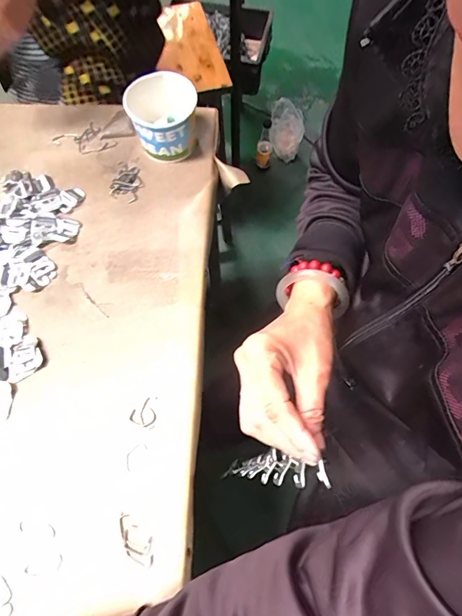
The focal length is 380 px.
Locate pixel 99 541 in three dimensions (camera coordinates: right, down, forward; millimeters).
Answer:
(-131, 232, 378)

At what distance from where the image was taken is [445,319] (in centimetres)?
25.6

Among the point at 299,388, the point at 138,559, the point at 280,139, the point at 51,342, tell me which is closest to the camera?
the point at 299,388

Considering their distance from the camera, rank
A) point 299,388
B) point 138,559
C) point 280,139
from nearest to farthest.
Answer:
point 299,388 < point 138,559 < point 280,139

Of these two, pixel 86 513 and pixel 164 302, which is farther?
pixel 164 302

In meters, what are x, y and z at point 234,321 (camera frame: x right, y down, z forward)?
(0.011, 0.048, 1.320)

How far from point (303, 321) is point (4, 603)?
1.278 feet

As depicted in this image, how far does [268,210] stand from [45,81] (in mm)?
890

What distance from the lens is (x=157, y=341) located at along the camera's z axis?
1.493 ft

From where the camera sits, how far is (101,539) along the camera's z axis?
1.242 feet

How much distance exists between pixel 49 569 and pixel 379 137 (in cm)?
47.7

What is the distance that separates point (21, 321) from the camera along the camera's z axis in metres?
0.456

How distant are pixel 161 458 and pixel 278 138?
1322mm

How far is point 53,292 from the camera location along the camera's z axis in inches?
18.75

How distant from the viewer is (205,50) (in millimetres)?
872

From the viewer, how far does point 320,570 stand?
0.858 feet

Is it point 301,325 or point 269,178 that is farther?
point 269,178

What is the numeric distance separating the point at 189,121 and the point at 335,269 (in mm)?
307

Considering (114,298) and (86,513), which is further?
(114,298)

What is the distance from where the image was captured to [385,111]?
0.241 meters

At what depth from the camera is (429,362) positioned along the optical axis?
0.267 meters

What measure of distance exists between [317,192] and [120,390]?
0.307 m

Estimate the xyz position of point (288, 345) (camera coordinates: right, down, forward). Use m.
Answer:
(0.041, 0.027, 0.273)
